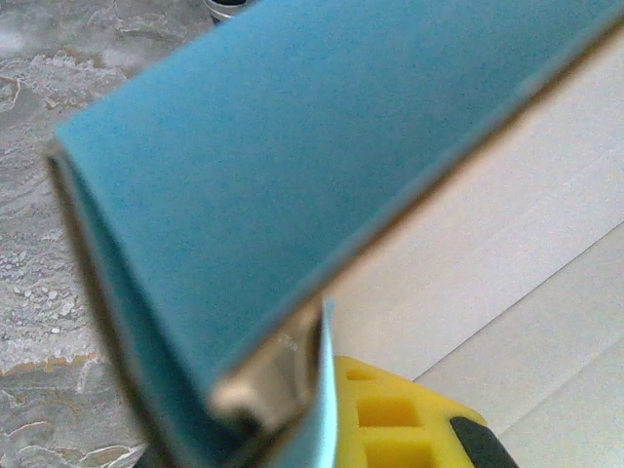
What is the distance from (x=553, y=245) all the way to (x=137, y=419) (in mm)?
166

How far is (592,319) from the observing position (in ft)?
0.47

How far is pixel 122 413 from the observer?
13.9 centimetres

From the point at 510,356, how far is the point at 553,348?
0.055ft

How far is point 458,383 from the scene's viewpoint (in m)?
0.14

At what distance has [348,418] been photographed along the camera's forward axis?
0.06 metres

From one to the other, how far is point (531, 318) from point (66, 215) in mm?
184

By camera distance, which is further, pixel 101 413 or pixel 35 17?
pixel 35 17

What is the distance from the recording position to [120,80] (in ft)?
0.51

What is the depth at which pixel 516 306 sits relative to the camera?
14.5 centimetres

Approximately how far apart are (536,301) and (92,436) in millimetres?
173

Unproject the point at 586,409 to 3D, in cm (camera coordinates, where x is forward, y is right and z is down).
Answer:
(13.9, 9.9, 6.4)

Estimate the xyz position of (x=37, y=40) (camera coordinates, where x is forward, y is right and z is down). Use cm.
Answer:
(15.9, -11.7, -8.2)

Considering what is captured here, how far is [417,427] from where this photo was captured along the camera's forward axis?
0.06m

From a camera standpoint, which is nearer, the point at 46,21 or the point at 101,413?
the point at 101,413

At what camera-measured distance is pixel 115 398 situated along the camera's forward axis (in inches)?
5.51
